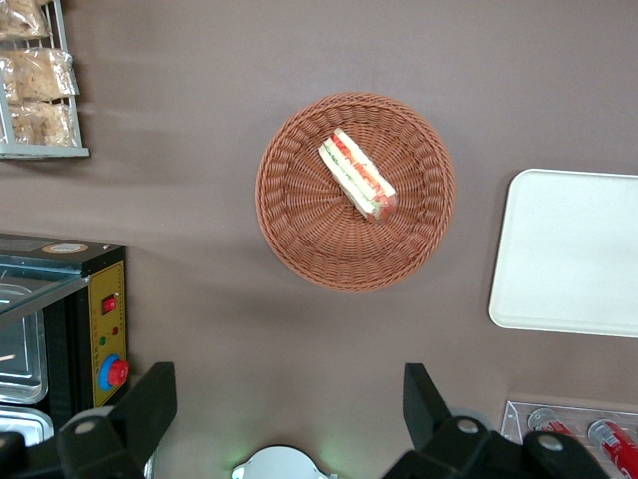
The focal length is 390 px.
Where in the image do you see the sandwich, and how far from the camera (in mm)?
(357, 176), 523 mm

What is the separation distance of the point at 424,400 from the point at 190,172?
1.937 feet

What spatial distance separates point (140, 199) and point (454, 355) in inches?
23.64

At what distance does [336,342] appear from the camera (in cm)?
68.1

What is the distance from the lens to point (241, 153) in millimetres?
619

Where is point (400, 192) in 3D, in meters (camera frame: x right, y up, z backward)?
(0.123, 0.082, -0.606)

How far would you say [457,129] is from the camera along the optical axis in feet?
1.952

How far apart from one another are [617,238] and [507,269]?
0.579ft

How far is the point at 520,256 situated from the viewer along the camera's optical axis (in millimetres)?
631

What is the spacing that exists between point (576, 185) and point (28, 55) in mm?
854

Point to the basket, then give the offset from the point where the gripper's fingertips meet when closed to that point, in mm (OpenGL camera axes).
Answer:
[299,235], offset (-24, 68, -465)

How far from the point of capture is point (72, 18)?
587 millimetres

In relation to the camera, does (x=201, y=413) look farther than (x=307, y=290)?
Yes

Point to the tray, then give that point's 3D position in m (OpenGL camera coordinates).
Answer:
(568, 249), at (0.402, -0.009, -0.625)

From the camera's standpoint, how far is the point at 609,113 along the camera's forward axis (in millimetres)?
579

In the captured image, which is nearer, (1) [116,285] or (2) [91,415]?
(2) [91,415]

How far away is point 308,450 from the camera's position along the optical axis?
0.732 metres

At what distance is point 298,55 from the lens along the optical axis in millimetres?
583

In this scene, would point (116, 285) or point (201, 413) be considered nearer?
point (116, 285)

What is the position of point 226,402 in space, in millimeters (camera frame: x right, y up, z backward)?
(-177, -294, -717)
